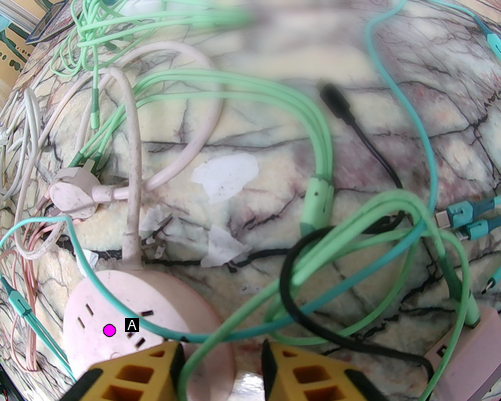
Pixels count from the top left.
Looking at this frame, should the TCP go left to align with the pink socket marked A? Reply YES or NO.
YES
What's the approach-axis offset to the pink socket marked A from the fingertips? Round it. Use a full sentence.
Counting only the direction the gripper points, the pink socket marked A is ahead of the jaw tips by 1 centimeter.
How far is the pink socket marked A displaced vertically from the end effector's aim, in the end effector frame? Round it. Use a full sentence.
The up/down offset of the pink socket marked A from the tool axis, in the gripper's frame, is 2 centimeters down.
